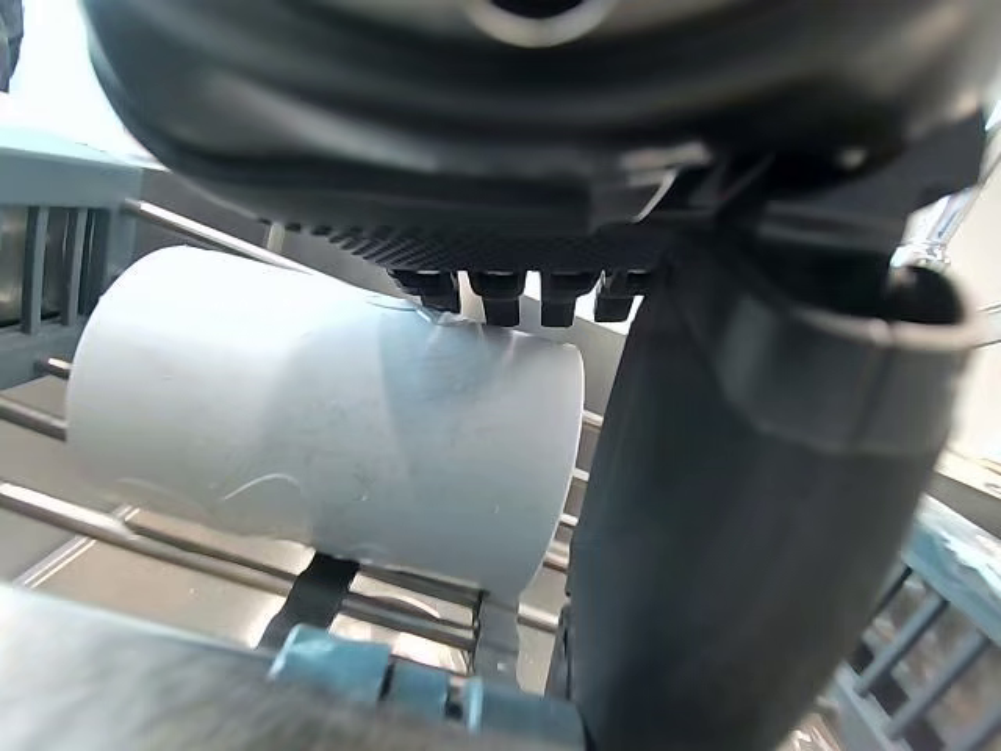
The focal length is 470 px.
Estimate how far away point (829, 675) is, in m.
0.061
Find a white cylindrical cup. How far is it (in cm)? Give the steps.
Position in the image: (252, 398)
Edge pixels: (76, 356), (569, 473)
Size in the image = √((569 - 76)² + (473 - 356)²) = 507 px
Real size ≈ 10.9 cm
Distance from the camera = focal length · real size / size in the image = 470 · 10.9 / 507 = 10.1 cm
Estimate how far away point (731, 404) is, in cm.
5.1
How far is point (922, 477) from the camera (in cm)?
5.0
